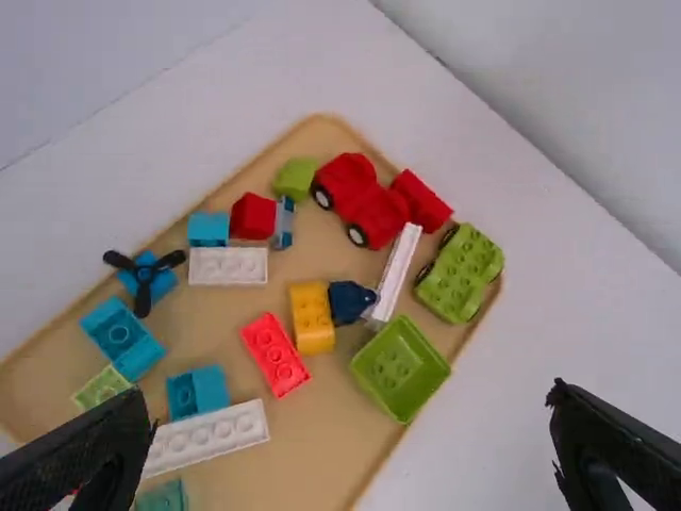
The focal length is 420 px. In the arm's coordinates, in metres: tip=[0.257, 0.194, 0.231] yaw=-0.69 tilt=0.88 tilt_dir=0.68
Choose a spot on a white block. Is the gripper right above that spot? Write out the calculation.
White block: pixel (197, 439)
Spot straight below the gripper: (273, 429)
Offset right in the picture: about -0.056 m
Offset up in the picture: about -0.007 m
Picture right, in the arm's axes = (cos(yaw), sin(yaw)) = (cos(-0.69), sin(-0.69)) = (0.771, -0.637)
Picture up, in the arm's axes = (-sin(yaw), cos(yaw)) = (0.637, 0.771)
Move = offset right * picture right + offset up * picture up = -0.056 * (0.771, -0.637) + (-0.007) * (0.637, 0.771) = (-0.048, 0.030) m
Goal = tip + move = (0.257, 0.194) + (-0.048, 0.030) = (0.209, 0.224) m
Distance to move = sqrt((-0.048)^2 + 0.030^2) = 0.057 m
Lined up (within 0.02 m)? 0.057 >= 0.02, so no
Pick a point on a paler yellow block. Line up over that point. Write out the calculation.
Paler yellow block: pixel (313, 325)
Spot straight below the gripper: (273, 429)
Offset right in the picture: about 0.027 m
Offset up in the picture: about 0.081 m
Picture right, in the arm's axes = (cos(yaw), sin(yaw)) = (cos(-0.69), sin(-0.69)) = (0.771, -0.637)
Picture up, in the arm's axes = (-sin(yaw), cos(yaw)) = (0.637, 0.771)
Move = offset right * picture right + offset up * picture up = 0.027 * (0.771, -0.637) + 0.081 * (0.637, 0.771) = (0.072, 0.045) m
Goal = tip + move = (0.257, 0.194) + (0.072, 0.045) = (0.329, 0.239) m
Distance to move = sqrt(0.072^2 + 0.045^2) = 0.085 m
Already lined up (within 0.02 m)? 0.085 >= 0.02, so no
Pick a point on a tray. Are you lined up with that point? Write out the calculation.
Tray: pixel (332, 435)
Spot straight below the gripper: (273, 429)
Offset right in the picture: about 0.049 m
Offset up in the picture: about -0.005 m
Picture right, in the arm's axes = (cos(yaw), sin(yaw)) = (cos(-0.69), sin(-0.69)) = (0.771, -0.637)
Picture up, in the arm's axes = (-sin(yaw), cos(yaw)) = (0.637, 0.771)
Move = offset right * picture right + offset up * picture up = 0.049 * (0.771, -0.637) + (-0.005) * (0.637, 0.771) = (0.035, -0.035) m
Goal = tip + move = (0.257, 0.194) + (0.035, -0.035) = (0.292, 0.159) m
Distance to move = sqrt(0.035^2 + (-0.035)^2) = 0.049 m
Lined up (within 0.02 m)? 0.049 >= 0.02, so no
